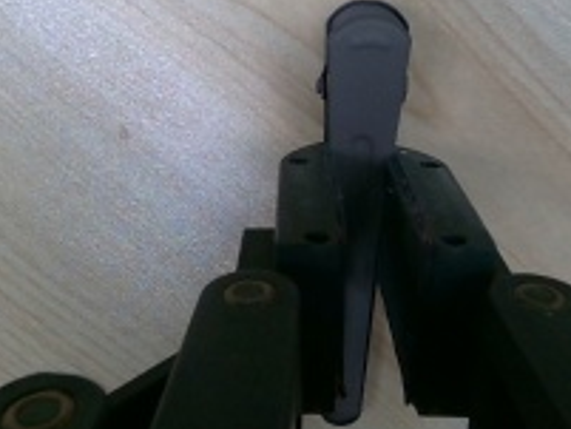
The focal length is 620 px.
* **the point at (353, 32) z distance from camera:** 8.1 cm
* **depth of the point at (211, 49):** 10.6 cm
* **lens-to-point at (546, 248) distance:** 11.4 cm
* **camera depth of the point at (143, 393):** 6.8 cm
* **depth to the point at (217, 294):** 7.3 cm
